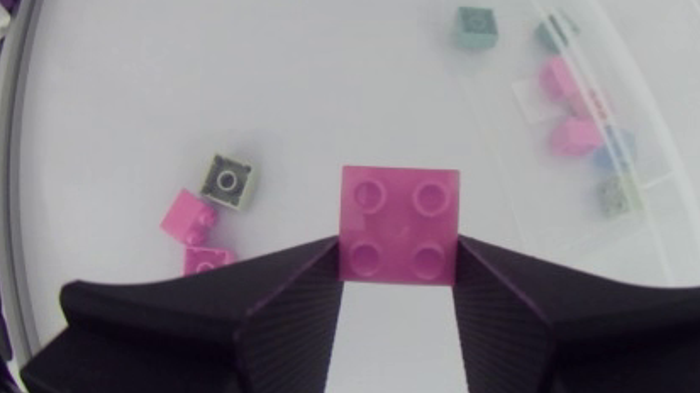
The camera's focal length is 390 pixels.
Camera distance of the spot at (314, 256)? The depth is 8.1 centimetres.
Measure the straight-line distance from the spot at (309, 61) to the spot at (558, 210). Just about 23.1 centimetres.
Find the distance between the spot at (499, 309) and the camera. It's 6.3 centimetres away.
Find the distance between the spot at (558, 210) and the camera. Looks like 26.9 centimetres.
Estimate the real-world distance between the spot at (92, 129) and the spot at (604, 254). I'd say 44.2 centimetres.
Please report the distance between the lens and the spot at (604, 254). I'd say 26.1 centimetres.
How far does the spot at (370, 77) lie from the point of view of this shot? It's 29.2 centimetres away.
